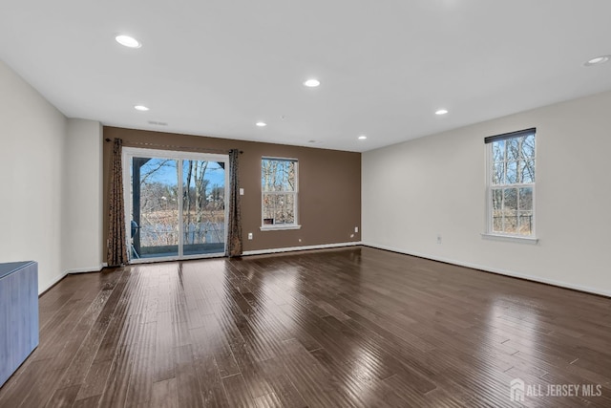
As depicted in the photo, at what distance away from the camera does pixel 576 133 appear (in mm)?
3789

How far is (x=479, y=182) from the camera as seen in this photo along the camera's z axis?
493 centimetres

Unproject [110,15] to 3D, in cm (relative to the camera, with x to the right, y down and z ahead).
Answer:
(-143, -137, 209)

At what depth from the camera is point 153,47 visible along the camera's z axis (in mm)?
2510

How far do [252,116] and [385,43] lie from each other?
258 cm

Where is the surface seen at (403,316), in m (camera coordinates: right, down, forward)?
(1.00, 1.15, 2.93)

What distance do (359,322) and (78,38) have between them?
3516mm

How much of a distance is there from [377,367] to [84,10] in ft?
10.7

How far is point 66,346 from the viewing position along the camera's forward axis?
231cm

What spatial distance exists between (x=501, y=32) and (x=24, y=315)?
4282mm

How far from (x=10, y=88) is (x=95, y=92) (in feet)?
2.57

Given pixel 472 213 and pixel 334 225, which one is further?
pixel 334 225

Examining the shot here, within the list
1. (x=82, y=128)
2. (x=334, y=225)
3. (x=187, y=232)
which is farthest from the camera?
(x=334, y=225)

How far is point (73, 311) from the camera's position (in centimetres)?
306

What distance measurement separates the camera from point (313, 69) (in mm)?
2930

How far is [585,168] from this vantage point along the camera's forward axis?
3.71 m

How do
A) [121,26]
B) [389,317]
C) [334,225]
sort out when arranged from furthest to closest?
1. [334,225]
2. [389,317]
3. [121,26]

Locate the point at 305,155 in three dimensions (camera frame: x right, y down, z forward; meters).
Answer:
(-0.01, -1.20, 7.03)

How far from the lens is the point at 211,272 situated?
475cm

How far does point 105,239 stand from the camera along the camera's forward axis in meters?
5.13

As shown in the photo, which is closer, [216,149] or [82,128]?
[82,128]

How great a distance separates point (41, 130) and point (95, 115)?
0.95 metres

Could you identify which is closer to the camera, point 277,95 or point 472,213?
point 277,95
